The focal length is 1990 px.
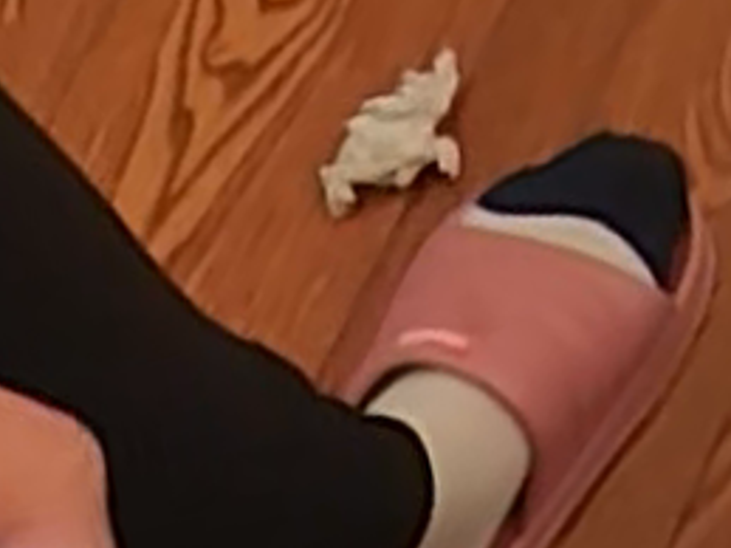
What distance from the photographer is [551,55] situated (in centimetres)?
77.9

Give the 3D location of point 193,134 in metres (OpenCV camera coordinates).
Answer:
(-0.067, -0.055, 0.795)

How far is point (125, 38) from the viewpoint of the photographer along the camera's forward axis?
0.807 metres

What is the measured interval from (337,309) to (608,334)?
125 millimetres

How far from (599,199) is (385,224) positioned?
8.9cm

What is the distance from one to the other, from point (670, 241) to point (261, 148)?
16.9 centimetres

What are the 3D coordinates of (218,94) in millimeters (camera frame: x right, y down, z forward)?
(-58, -71, 797)

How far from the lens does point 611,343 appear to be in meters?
0.686

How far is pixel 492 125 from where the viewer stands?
772 millimetres

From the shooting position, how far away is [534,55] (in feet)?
2.560

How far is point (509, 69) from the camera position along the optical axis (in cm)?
78.1

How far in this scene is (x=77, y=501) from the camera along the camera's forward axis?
0.243 metres

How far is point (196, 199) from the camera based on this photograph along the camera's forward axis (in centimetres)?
78.9

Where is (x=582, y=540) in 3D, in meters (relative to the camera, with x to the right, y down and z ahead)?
(0.078, 0.096, 0.722)

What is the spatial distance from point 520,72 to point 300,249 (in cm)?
11.0

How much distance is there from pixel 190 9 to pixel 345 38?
0.209ft

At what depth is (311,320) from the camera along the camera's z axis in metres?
0.768

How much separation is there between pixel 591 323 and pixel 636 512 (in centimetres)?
8.2
